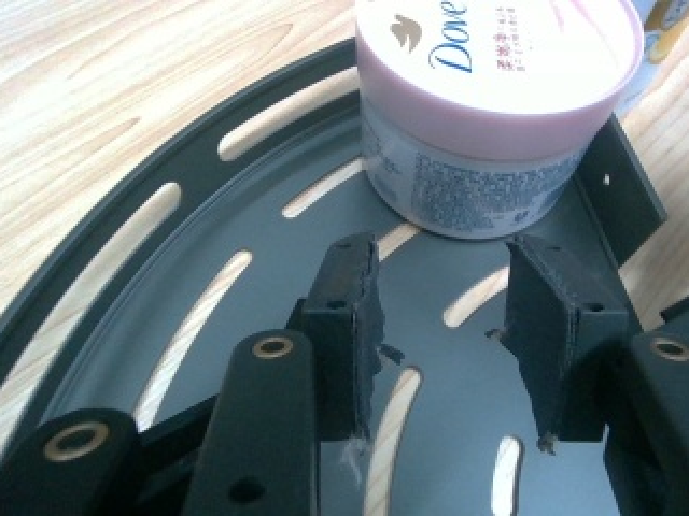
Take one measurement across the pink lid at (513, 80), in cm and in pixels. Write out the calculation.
Physical size ≈ 8.4 cm
Edges: (360, 80), (627, 80)
Size in pixels = 627 − 360 = 267 px
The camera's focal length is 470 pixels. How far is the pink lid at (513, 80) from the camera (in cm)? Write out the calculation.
Distance from the camera = focal length × physical size / size in pixels = 470 × 8.4 / 267 = 14.8 cm
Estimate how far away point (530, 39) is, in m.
0.149
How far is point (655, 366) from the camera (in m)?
0.065
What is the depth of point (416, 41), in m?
0.145
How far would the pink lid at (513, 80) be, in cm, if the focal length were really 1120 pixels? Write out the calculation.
Distance from the camera = focal length × physical size / size in pixels = 1120 × 8.4 / 267 = 35.2 cm
